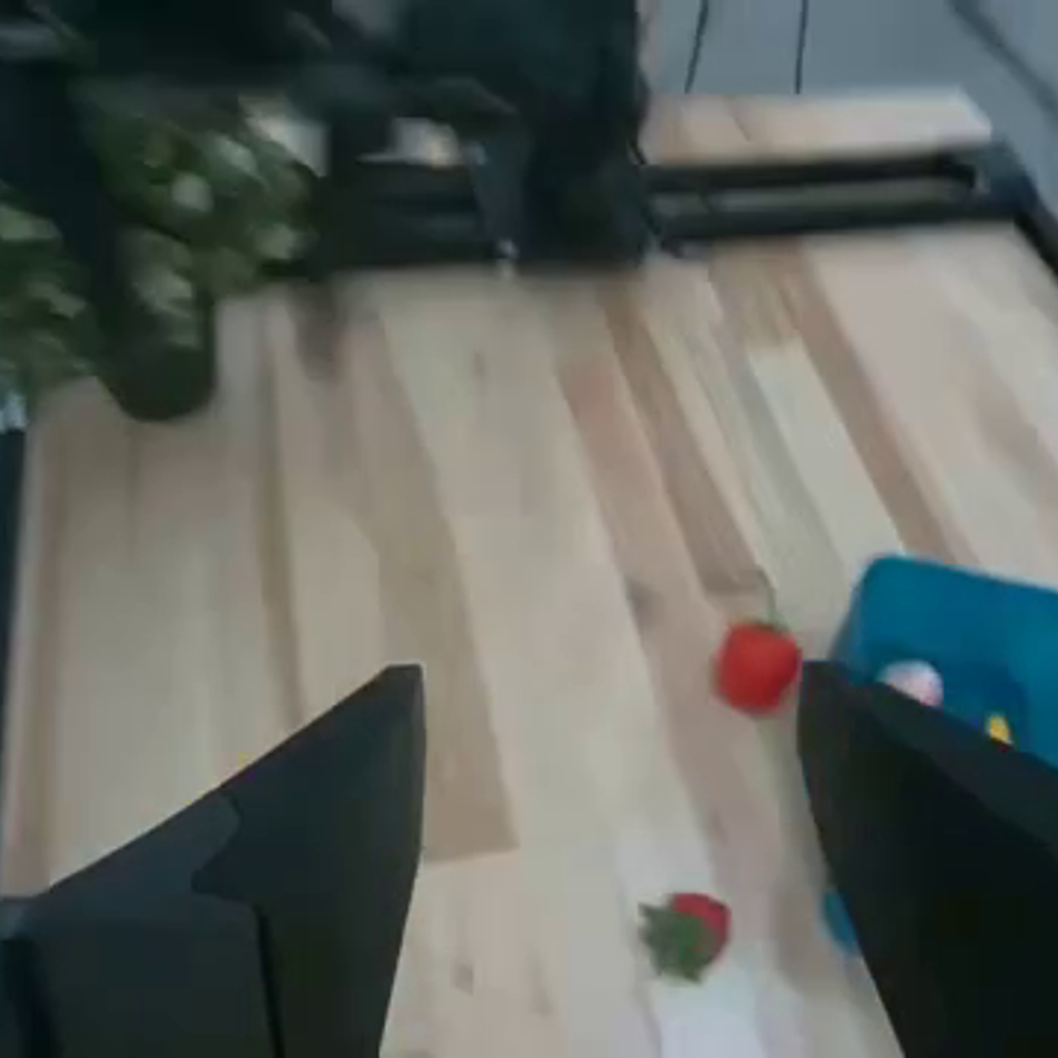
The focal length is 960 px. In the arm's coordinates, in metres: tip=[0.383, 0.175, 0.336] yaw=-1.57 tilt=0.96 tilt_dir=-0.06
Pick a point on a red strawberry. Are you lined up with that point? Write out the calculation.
Red strawberry: pixel (680, 924)
Spot straight below the gripper: (471, 1050)
Offset right in the picture ~ 0.086 m
Offset up in the picture ~ 0.047 m
Picture right, in the arm's axes = (cos(yaw), sin(yaw)) = (cos(-1.57), sin(-1.57)) = (0.001, -1.000)
Picture up, in the arm's axes = (-sin(yaw), cos(yaw)) = (1.000, 0.001)
Move = offset right * picture right + offset up * picture up = 0.086 * (0.001, -1.000) + 0.047 * (1.000, 0.001) = (0.047, -0.086) m
New position = tip + move = (0.383, 0.175) + (0.047, -0.086) = (0.430, 0.089) m
Distance to move = sqrt(0.047**2 + (-0.086)**2) = 0.098 m
Lined up (within 0.02 m)? 0.098 >= 0.02, so no
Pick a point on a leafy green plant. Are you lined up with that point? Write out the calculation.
Leafy green plant: pixel (210, 186)
Spot straight below the gripper: (471, 1050)
Offset right in the picture ~ -0.140 m
Offset up in the picture ~ 0.331 m
Picture right, in the arm's axes = (cos(yaw), sin(yaw)) = (cos(-1.57), sin(-1.57)) = (0.001, -1.000)
Picture up, in the arm's axes = (-sin(yaw), cos(yaw)) = (1.000, 0.001)
Move = offset right * picture right + offset up * picture up = -0.140 * (0.001, -1.000) + 0.331 * (1.000, 0.001) = (0.331, 0.140) m
New position = tip + move = (0.383, 0.175) + (0.331, 0.140) = (0.714, 0.315) m
Distance to move = sqrt(0.331**2 + 0.140**2) = 0.359 m
Lined up (within 0.02 m)? 0.359 >= 0.02, so no
